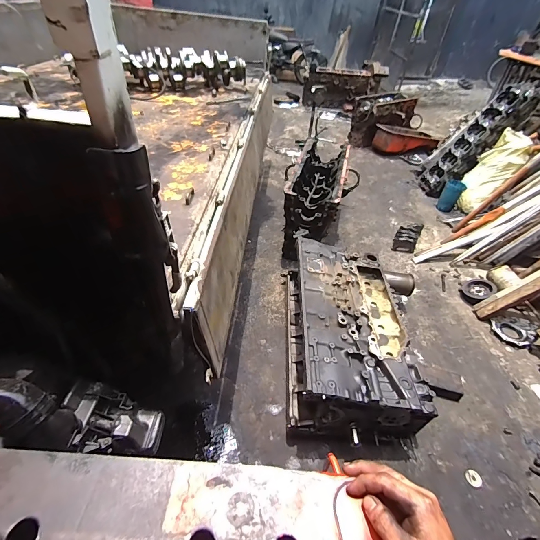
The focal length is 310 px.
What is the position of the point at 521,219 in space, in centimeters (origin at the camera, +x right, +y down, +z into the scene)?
(172.4, -34.8, 210.2)

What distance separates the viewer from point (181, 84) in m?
2.131

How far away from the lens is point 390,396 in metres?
1.187

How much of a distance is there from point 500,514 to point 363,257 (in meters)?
1.233

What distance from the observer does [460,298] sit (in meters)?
2.010

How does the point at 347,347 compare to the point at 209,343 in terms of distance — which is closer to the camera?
the point at 209,343

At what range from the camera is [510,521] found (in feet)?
3.752

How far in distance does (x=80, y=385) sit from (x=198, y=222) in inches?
22.89

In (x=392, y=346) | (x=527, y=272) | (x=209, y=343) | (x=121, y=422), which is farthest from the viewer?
(x=527, y=272)

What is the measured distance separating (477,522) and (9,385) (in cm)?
158.1

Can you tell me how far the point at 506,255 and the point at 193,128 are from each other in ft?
7.391

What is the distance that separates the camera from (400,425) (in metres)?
1.208

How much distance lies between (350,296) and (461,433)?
77.1cm

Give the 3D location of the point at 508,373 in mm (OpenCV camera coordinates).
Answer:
(1257, 546, 1616)

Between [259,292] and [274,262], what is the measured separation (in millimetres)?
309

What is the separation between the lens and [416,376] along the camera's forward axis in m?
1.286

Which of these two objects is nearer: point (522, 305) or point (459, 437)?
point (459, 437)

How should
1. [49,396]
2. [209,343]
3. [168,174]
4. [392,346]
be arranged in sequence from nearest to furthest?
[49,396], [209,343], [168,174], [392,346]

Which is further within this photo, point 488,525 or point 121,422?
point 488,525

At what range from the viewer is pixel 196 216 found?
3.422 ft

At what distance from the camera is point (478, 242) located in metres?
2.278

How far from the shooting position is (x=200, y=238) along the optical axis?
3.310ft

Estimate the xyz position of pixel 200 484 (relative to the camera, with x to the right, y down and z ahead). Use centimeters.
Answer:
(-8.2, 25.2, 36.1)
